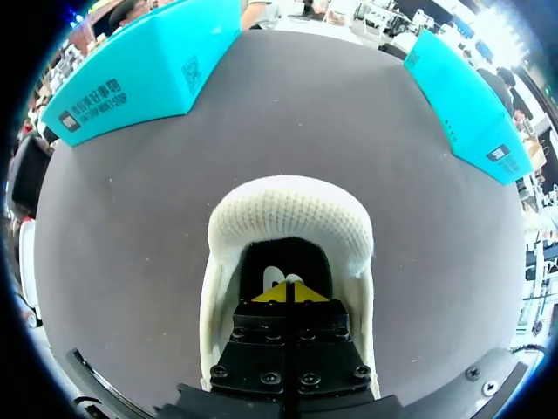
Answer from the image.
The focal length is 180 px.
Question: How much further away from here is the surface at (248, 58) than the surface at (307, 141)? No need to be exact.
Answer: The distance from the camera to the surface at (248, 58) exceeds that to the surface at (307, 141) by 0.04 meters.

Question: From this vantage point, how far off is the surface at (196, 205)? No need to be exact.
Answer: Judging by eye, the surface at (196, 205) is 0.15 meters from the camera.

Question: Give the depth of the surface at (443, 168) relative to the camera. No need to be exact.
Answer: The surface at (443, 168) has a depth from the camera of 0.20 meters.

Question: camera to the surface at (282, 108) distance pls
No need to be exact.
Answer: The surface at (282, 108) sits 0.19 meters from the camera.

Question: Is the surface at (437, 131) farther from the camera than the surface at (146, 219), or is it the other way around?
Answer: Between the surface at (437, 131) and the surface at (146, 219), the object deeper in the scene is the surface at (437, 131).

Question: distance the surface at (146, 219) and the surface at (248, 58)
No need to be exact.
Answer: The surface at (248, 58) lies at a distance from the surface at (146, 219) of about 0.28 meters.

Question: How far is the surface at (307, 141) away from the surface at (196, 205)? No need to be exact.
Answer: The surface at (307, 141) and the surface at (196, 205) sit about 0.13 meters from each other.

